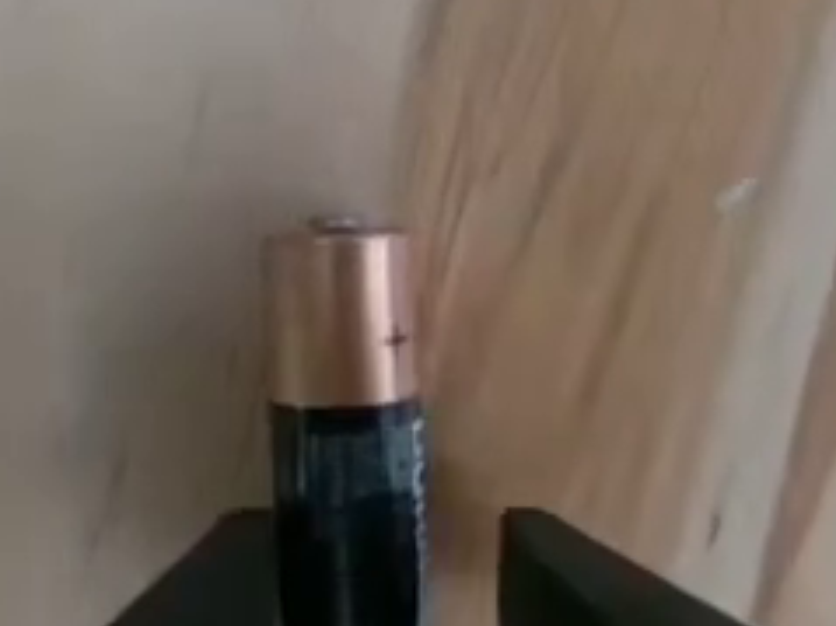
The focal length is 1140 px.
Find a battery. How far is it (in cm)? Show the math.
Location: (337, 285)
Edges: (275, 491), (426, 487)
Size in the image = √((426 - 275)² + (491 - 487)²) = 151 px
True size ≈ 1.4 cm
Distance from the camera = focal length × true size / size in the image = 1140 × 1.4 / 151 = 10.6 cm
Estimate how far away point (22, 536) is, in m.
0.115
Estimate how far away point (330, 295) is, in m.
0.099
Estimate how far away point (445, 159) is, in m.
0.108
